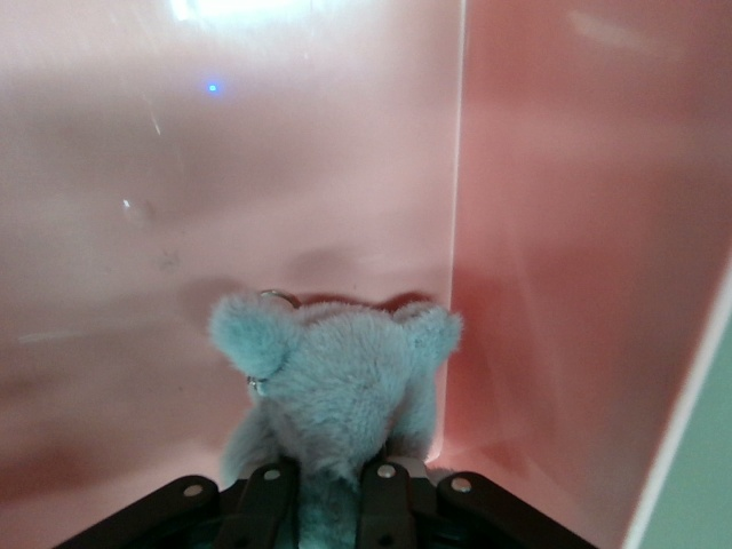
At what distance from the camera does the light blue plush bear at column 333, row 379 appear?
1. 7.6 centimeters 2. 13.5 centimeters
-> 2.
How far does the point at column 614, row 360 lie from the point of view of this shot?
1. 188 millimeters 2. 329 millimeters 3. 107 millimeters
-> 3.
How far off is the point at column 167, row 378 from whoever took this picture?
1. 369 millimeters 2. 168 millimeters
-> 2.
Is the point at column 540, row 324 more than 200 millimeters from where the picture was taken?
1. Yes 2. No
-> 2.
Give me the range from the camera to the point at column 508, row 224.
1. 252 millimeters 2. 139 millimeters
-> 2.
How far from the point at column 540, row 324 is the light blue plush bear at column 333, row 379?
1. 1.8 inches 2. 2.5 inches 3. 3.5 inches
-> 2.
